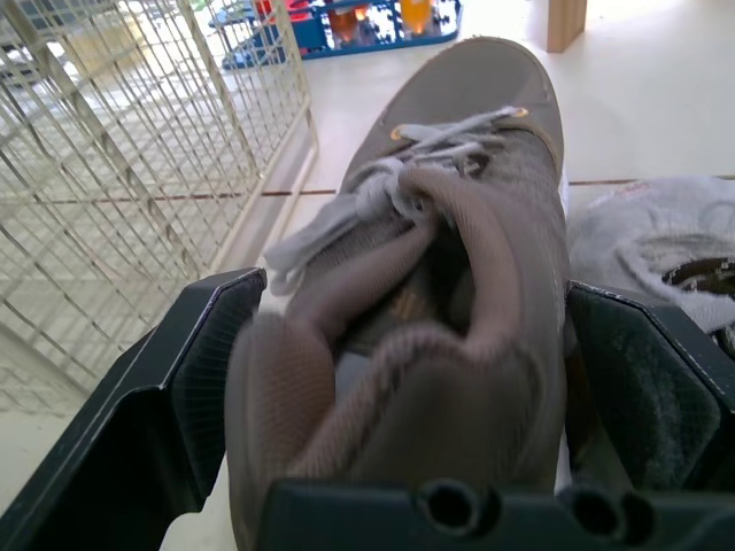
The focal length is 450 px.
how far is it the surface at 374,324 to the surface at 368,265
0.011 m
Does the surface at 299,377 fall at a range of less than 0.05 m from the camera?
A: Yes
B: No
B: No
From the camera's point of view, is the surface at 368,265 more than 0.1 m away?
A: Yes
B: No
B: No
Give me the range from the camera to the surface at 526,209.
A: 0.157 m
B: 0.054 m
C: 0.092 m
C: 0.092 m
